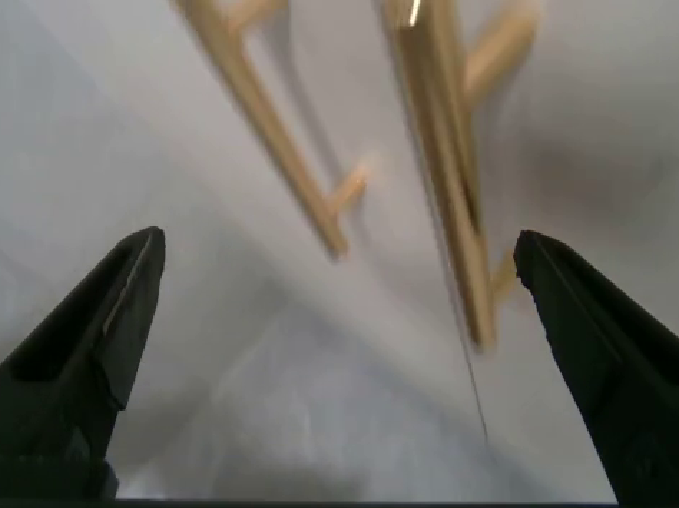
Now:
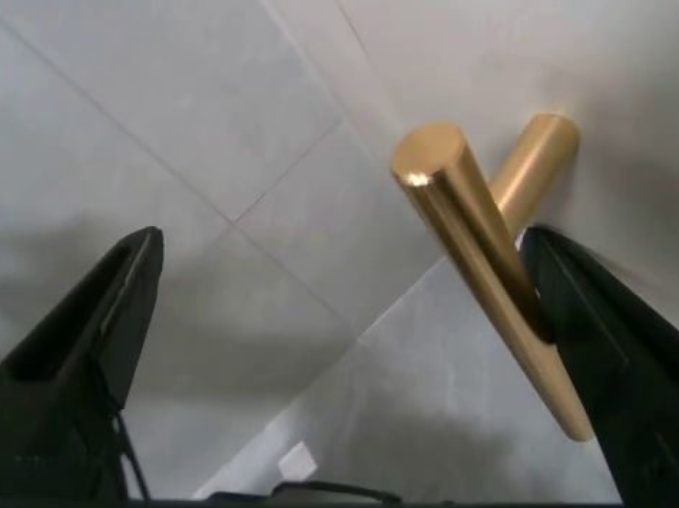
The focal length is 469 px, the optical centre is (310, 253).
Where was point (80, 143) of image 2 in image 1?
out of view
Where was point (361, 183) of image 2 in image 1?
[198, 240]
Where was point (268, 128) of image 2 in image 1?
[86, 192]
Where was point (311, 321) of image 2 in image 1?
[159, 383]
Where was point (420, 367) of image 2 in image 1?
[276, 415]
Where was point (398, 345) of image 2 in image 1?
[254, 394]
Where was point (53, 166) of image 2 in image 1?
out of view
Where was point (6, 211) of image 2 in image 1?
out of view
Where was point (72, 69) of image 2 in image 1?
out of view
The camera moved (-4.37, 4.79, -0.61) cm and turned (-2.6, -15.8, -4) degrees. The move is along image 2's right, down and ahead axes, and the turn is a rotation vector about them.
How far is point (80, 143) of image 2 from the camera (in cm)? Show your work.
Match in image 1: out of view, so can't triangulate
Estimated depth: about 52.7 cm
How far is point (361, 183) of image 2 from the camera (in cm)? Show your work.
Match in image 1: (198, 240)
Lens distortion: small
With the camera's turn undone = (198, 240) rotated by (2.6, 15.8, 4) degrees = (331, 216)
Disparity in y = 216 - 183 = 33 px
Pixels from centre = 216 - 253 = -37 px
Depth = (focal length * move down - pixels from centre * move ahead) / disparity = (469 * 4.79 - (-37) * (-0.61)) / 33 = (2246.51 - 22.57) / 33 = 2223.94 / 33 = 67.4 cm
